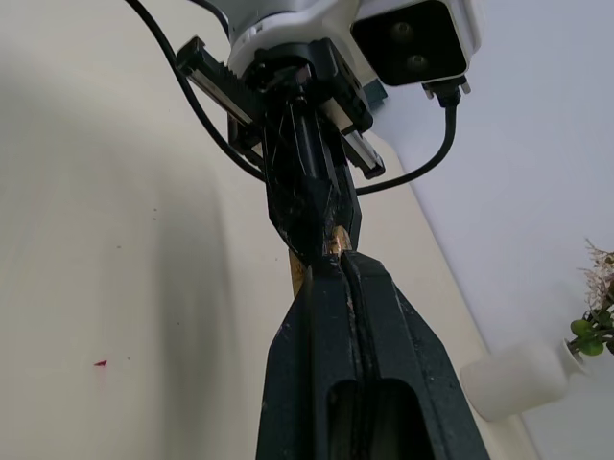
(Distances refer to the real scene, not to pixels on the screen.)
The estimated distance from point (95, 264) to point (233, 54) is 15 centimeters.
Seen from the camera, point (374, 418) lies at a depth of 6 centimeters.
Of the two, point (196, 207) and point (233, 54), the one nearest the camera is point (233, 54).
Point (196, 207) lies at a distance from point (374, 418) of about 28 centimeters.
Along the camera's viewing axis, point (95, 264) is 23 centimeters out.
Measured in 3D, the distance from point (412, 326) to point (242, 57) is 14 centimeters.
